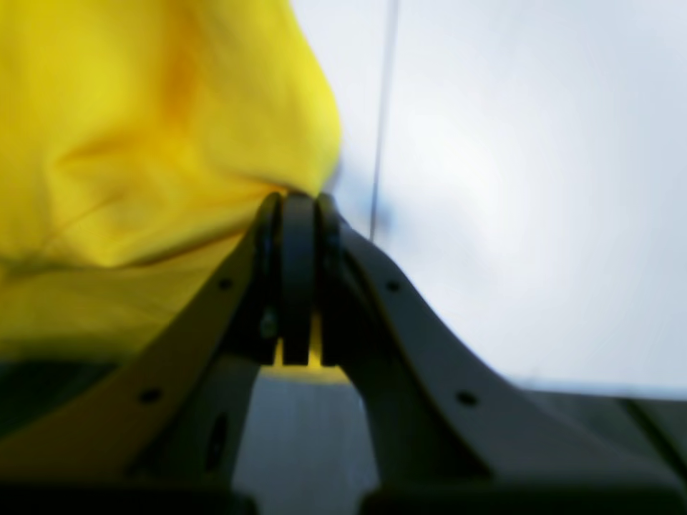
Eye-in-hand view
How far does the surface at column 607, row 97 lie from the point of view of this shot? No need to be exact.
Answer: ~14 cm
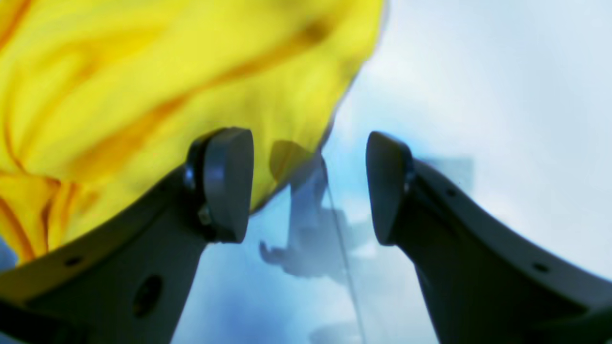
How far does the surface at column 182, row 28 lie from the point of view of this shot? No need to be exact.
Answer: ~15 cm
